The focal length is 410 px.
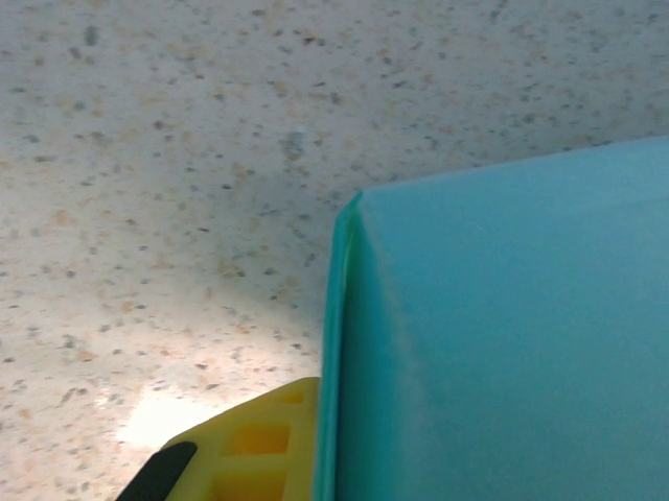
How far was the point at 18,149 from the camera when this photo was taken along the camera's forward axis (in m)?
0.114

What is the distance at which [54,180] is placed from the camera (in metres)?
0.116

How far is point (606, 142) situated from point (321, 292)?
0.118m

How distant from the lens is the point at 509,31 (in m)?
0.136

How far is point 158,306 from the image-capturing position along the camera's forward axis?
0.126 metres

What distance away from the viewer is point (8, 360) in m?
0.120

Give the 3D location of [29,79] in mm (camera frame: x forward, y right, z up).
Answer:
(112, -85, 48)

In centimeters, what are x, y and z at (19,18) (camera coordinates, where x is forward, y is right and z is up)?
(11.0, -8.6, 6.3)

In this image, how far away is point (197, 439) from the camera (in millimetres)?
63

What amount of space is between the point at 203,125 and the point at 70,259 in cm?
5.6

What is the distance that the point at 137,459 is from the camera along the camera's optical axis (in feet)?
0.426

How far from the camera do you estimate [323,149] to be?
0.130 m

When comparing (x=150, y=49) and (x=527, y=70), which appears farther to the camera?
(x=527, y=70)

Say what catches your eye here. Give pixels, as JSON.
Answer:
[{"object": "upright teal wall", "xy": [502, 334]}]

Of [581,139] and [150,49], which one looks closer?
[150,49]

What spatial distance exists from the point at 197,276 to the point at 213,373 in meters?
0.032

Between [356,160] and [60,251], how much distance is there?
94 millimetres
